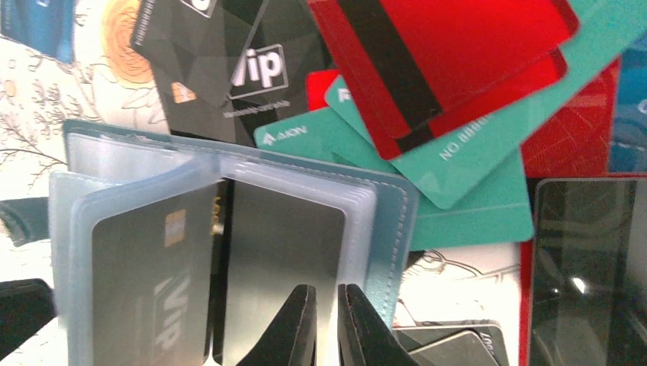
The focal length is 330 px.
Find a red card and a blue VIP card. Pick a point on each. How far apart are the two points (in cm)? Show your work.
Red card: at (564, 150), depth ≈ 8.9 cm
Blue VIP card: at (627, 160), depth ≈ 8.5 cm
Offset across the image ≈ 1.4 cm
Depth offset = 8.9 − 8.5 = 0.4 cm
Total distance = √(offset across the image² + depth offset²) = √(1.4² + 0.4²) = 1.5 cm
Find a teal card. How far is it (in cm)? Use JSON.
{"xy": [488, 219], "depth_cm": 10.0}
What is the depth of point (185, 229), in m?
0.112
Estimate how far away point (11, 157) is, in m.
0.189
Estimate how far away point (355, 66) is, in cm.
10.3
